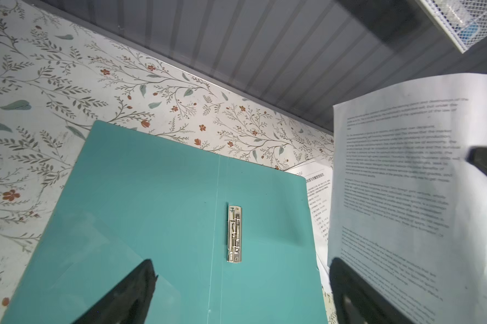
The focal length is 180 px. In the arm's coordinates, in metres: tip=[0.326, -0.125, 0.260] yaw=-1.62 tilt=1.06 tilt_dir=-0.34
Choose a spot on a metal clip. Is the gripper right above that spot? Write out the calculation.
Metal clip: at (234, 209)
Going straight down, the gripper lands at: (167, 277)
Error right in the picture ≈ 0.110 m
Error up in the picture ≈ 0.111 m
Picture right, in the arm's axes = (cos(yaw), sin(yaw)) = (cos(-1.62), sin(-1.62)) = (-0.049, -0.999)
Picture up, in the arm's axes = (-sin(yaw), cos(yaw)) = (0.999, -0.049)
Move = error right × picture right + error up × picture up = 0.110 × (-0.049, -0.999) + 0.111 × (0.999, -0.049) = (0.105, -0.115) m
Target = tip + move = (0.326, -0.125) + (0.105, -0.115) = (0.431, -0.240) m
Length of the move = √(0.105² + (-0.115)²) = 0.156 m
Lined up (within 0.02 m)? 0.156 ≥ 0.02, so no
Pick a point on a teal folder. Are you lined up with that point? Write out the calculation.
Teal folder: at (149, 193)
Going straight down, the gripper lands at: (167, 277)
Error right in the picture ≈ -0.052 m
Error up in the picture ≈ 0.119 m
Picture right, in the arm's axes = (cos(yaw), sin(yaw)) = (cos(-1.62), sin(-1.62)) = (-0.049, -0.999)
Picture up, in the arm's axes = (-sin(yaw), cos(yaw)) = (0.999, -0.049)
Move = error right × picture right + error up × picture up = -0.052 × (-0.049, -0.999) + 0.119 × (0.999, -0.049) = (0.121, 0.046) m
Target = tip + move = (0.326, -0.125) + (0.121, 0.046) = (0.447, -0.079) m
Length of the move = √(0.121² + 0.046²) = 0.129 m
Lined up (within 0.02 m)? 0.129 ≥ 0.02, so no
